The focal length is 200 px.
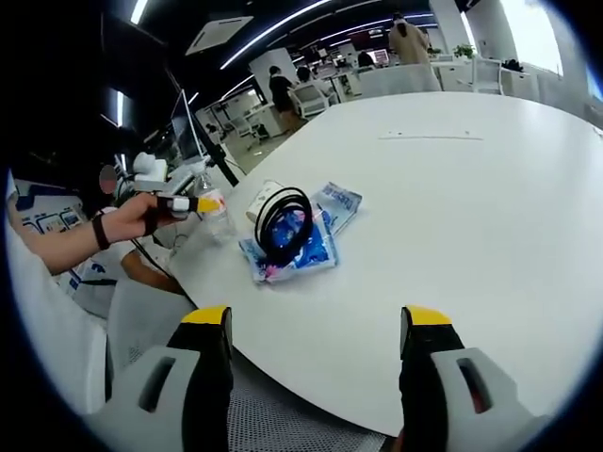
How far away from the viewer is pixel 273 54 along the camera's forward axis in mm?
3839

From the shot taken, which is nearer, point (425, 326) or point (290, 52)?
point (425, 326)

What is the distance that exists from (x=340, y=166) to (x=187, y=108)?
47.6 cm

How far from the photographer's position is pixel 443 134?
0.39 meters

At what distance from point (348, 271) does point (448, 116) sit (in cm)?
60.0

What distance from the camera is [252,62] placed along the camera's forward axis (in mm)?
3931

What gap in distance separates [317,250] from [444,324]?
0.694 ft

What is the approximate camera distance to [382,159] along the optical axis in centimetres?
40.8

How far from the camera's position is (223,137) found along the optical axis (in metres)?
4.50

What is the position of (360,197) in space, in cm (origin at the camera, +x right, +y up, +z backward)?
(7.9, 3.7, -30.3)

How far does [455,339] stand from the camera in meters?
0.06

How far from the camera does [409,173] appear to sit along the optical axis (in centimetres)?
33.7

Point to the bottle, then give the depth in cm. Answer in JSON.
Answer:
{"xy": [219, 215], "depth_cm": 37.1}

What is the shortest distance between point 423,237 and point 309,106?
116.38 inches

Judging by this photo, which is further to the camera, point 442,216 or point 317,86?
point 317,86

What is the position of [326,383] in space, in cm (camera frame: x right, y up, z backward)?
(1.7, -16.6, -15.3)

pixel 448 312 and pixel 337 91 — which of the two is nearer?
pixel 448 312

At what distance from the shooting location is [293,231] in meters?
0.30
